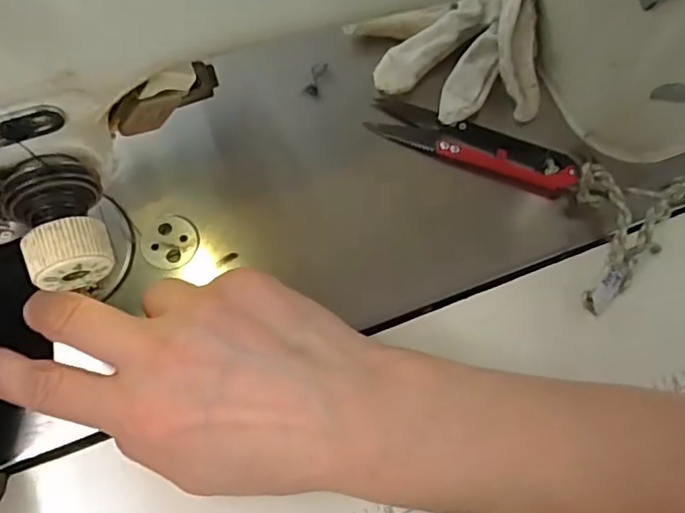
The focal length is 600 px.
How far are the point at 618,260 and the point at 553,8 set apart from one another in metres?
0.13

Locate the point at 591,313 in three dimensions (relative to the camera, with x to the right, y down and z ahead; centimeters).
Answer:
(11.7, 2.7, 28.7)

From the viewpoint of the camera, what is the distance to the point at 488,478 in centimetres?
20.4

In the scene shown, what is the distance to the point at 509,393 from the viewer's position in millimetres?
223

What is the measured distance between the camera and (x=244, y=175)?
31.5cm

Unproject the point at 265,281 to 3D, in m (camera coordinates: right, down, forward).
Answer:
(-0.029, 0.009, 0.226)

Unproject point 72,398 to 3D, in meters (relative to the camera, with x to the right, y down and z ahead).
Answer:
(-0.095, 0.050, 0.211)

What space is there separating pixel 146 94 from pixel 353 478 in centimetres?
14.2

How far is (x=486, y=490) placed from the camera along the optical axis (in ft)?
0.68

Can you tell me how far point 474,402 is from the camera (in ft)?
0.70

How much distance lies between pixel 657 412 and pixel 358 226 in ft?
0.95

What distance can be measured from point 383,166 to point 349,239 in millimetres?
66

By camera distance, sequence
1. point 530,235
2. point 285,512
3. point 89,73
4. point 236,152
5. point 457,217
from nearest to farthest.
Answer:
point 89,73
point 285,512
point 236,152
point 530,235
point 457,217

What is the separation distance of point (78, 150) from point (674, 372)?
268 mm

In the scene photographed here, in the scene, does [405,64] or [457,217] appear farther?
[457,217]

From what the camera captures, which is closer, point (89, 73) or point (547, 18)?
point (89, 73)

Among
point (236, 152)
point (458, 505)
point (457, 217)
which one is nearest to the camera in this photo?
point (458, 505)

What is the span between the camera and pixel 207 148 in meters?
0.30

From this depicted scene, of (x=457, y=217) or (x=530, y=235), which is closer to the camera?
(x=530, y=235)

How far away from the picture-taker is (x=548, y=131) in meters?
0.32

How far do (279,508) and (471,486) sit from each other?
8.6 centimetres

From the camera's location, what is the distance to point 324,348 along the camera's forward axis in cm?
21.9

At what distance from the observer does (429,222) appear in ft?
1.51
